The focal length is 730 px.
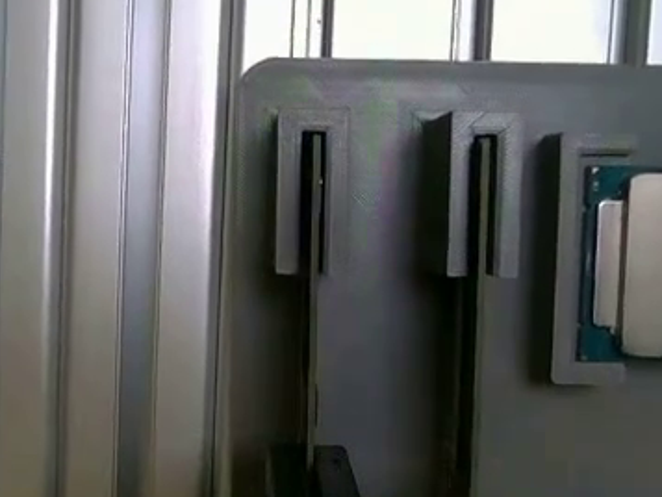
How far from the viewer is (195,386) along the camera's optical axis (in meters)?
0.18

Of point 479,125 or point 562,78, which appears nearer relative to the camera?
point 479,125

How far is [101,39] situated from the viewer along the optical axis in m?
0.17

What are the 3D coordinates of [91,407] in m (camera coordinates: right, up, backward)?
(-0.061, -0.040, -0.179)

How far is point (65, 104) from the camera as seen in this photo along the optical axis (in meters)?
0.18

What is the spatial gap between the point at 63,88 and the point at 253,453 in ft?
0.34

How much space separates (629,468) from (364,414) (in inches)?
2.67

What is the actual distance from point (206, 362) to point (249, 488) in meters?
0.03

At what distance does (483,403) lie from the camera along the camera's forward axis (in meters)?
0.18

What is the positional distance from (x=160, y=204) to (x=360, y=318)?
5.7 centimetres

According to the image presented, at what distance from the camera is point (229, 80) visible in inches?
7.09

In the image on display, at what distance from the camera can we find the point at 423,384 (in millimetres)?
183

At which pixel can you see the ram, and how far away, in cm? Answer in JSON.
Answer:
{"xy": [310, 364], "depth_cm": 17.2}

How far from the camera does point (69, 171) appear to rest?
0.18 metres

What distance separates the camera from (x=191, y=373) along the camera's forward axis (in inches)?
7.15

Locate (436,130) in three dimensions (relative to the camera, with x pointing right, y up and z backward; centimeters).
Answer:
(2.4, 2.7, -17.0)

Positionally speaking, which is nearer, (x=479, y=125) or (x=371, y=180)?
(x=479, y=125)
